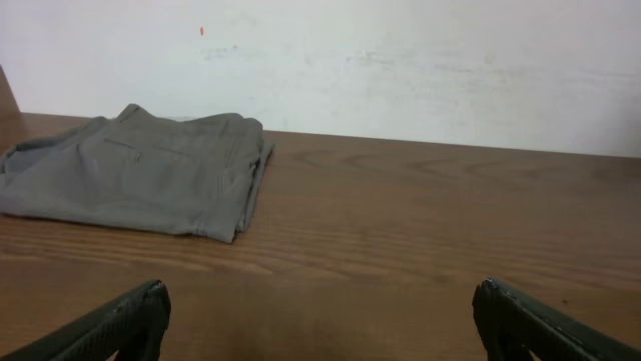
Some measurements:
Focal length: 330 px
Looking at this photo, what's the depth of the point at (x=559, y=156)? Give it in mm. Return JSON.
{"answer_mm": 615}
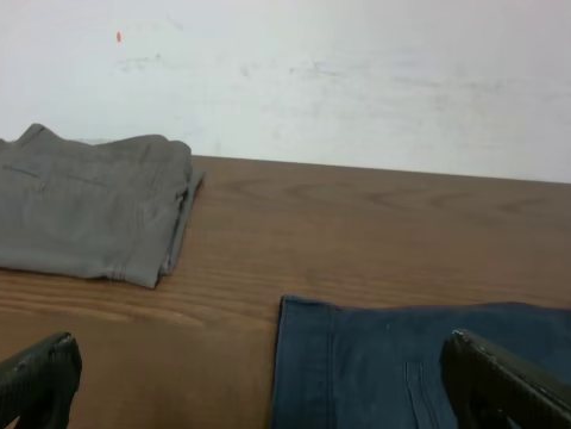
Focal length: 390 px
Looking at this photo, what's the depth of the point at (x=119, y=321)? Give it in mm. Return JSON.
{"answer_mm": 307}
